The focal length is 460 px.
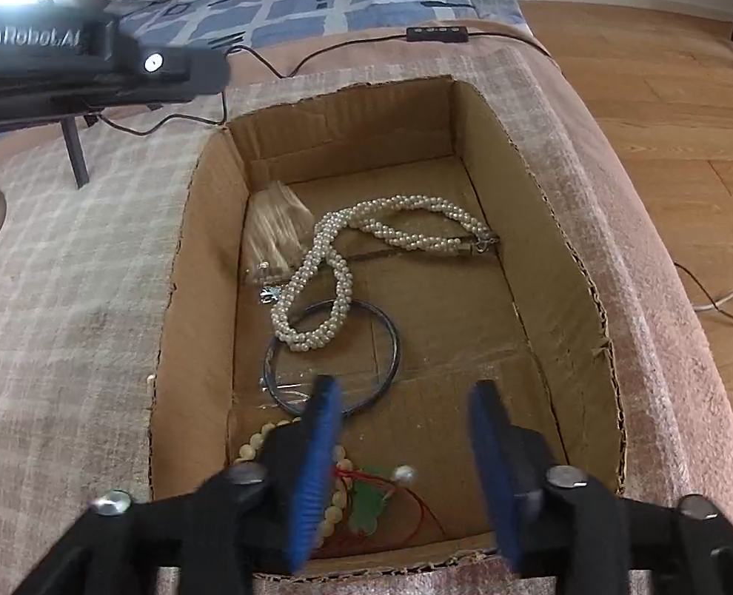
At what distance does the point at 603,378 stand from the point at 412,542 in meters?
0.104

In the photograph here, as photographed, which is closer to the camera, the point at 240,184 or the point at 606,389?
the point at 606,389

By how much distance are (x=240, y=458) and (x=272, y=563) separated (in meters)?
0.153

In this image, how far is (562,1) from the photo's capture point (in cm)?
130.6

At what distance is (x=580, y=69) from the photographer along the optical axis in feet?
3.255

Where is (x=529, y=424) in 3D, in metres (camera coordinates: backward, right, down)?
(-0.192, 0.073, 0.059)

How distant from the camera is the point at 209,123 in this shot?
401mm

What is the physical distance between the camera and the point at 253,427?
21.5 centimetres

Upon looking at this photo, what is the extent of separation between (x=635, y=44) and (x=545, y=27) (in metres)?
0.299

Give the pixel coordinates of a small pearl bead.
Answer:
(404, 473)

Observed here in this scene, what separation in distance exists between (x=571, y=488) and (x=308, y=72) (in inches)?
18.33

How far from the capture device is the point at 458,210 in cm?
26.4

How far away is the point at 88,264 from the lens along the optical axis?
1.043 ft

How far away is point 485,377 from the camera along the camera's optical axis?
209 mm

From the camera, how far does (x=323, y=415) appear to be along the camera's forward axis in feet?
0.327

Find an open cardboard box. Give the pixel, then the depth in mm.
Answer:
(571,272), 176 mm

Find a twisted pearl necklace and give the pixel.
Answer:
(395, 217)

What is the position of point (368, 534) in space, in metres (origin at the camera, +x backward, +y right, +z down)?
(-0.178, -0.001, 0.102)

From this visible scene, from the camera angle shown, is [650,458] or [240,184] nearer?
[650,458]

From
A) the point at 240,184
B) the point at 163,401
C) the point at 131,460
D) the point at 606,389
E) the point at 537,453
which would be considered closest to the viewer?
the point at 537,453
